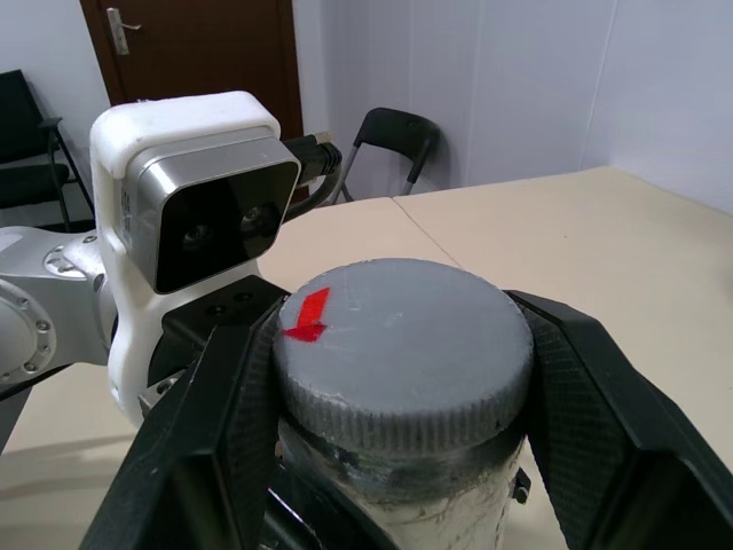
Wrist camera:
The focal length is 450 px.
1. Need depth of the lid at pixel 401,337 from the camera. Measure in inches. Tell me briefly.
3.2 inches.
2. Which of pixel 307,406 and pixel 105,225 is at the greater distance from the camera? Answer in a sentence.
The farther one is pixel 105,225.
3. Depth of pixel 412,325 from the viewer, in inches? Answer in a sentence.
The camera is 3.3 inches from pixel 412,325.
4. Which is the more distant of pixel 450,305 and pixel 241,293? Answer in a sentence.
Pixel 241,293 is farther.
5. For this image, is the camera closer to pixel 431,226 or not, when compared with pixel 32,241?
no
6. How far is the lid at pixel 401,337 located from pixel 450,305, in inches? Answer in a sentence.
It's about 0.5 inches.
